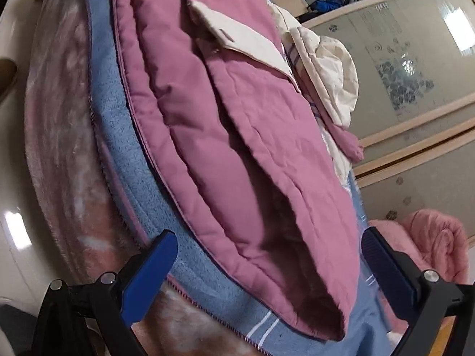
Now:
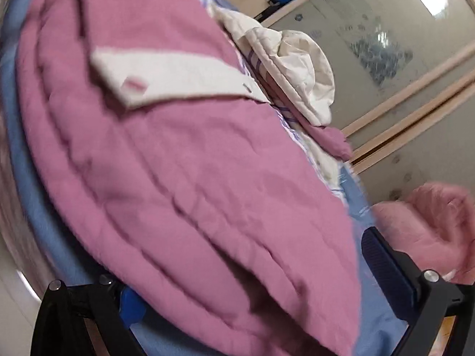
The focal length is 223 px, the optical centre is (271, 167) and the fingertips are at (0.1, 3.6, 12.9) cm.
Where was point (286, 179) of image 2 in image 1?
[315, 149]
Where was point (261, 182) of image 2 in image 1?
[299, 143]
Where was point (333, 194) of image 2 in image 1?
[342, 187]
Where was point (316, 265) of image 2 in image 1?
[332, 221]
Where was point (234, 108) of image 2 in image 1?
[283, 84]
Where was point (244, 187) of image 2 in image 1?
[286, 142]
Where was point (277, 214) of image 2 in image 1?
[306, 170]
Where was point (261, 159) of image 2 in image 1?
[299, 127]
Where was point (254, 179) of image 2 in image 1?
[294, 139]
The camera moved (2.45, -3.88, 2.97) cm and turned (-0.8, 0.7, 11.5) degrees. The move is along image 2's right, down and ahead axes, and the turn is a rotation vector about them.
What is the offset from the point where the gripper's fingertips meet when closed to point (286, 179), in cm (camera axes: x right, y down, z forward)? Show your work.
Match in image 1: (315, 149)
Lens distortion: small
Corrected for the turn = (315, 149) rotated by (0.8, -0.7, -11.5) degrees = (307, 138)
Shift in y = 138 − 179 = -41 px
Pixels from centre = 138 − 167 = -29 px
Depth = (focal length × move down − pixels from centre × move ahead) ÷ shift = (223 × (-3.88) − (-29) × 2.97) ÷ (-41) = (-865.24 − (-86.13)) ÷ (-41) = -779.11 ÷ (-41) = 19.0 cm
Right of the camera = (x − centre x) × depth ÷ focal length = (286 − 271) × 19.0 ÷ 223 = 1.3 cm
Down from the camera = (y − centre y) × depth ÷ focal length = (179 − 167) × 19.0 ÷ 223 = 1.0 cm
Offset = (right, down, depth) − fingertips = (1.3, 1.0, 19.0) − (0.1, 3.6, 12.9) = (1.2, -2.6, 6.1) cm
Is that point where the fingertips would close? no
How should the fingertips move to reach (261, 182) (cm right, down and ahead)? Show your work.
Match in image 1: (299, 143)
Lens distortion: small
Corrected for the turn = (299, 143) rotated by (0.8, -0.7, -11.5) degrees = (291, 135)
Shift in y = 135 − 182 = -47 px
Pixels from centre = 135 − 167 = -32 px
Depth = (focal length × move down − pixels from centre × move ahead) ÷ shift = (223 × (-3.88) − (-32) × 2.97) ÷ (-47) = (-865.24 − (-95.04)) ÷ (-47) = -770.2 ÷ (-47) = 16.4 cm
Right of the camera = (x − centre x) × depth ÷ focal length = (261 − 271) × 16.4 ÷ 223 = -0.7 cm
Down from the camera = (y − centre y) × depth ÷ focal length = (182 − 167) × 16.4 ÷ 223 = 1.1 cm
Offset = (right, down, depth) − fingertips = (-0.7, 1.1, 16.4) − (0.1, 3.6, 12.9) = (-0.8, -2.5, 3.5) cm
Is that point where the fingertips would close? no
